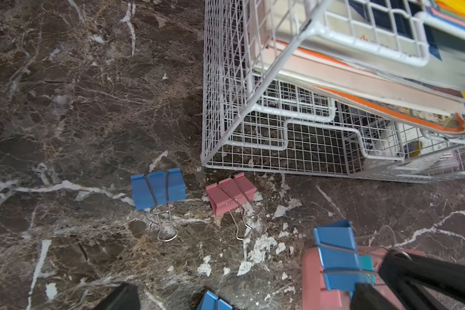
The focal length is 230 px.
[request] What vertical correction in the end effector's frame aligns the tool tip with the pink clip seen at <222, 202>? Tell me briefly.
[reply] The gripper should go 5.1 cm down.
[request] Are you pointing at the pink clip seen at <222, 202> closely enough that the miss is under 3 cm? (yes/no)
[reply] No.
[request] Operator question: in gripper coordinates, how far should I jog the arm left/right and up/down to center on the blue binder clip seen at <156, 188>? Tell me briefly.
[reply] Shift 8.7 cm to the left and 3.0 cm down.
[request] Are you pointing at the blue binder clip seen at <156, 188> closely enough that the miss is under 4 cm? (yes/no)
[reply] No.
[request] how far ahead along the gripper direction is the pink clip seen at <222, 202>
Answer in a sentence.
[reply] Counting only the direction the gripper points, the pink clip seen at <222, 202> is ahead of the jaw tips by 13.6 cm.
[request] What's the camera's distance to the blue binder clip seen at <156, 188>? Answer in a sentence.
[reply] The estimated depth of the blue binder clip seen at <156, 188> from the camera is 22.3 cm.
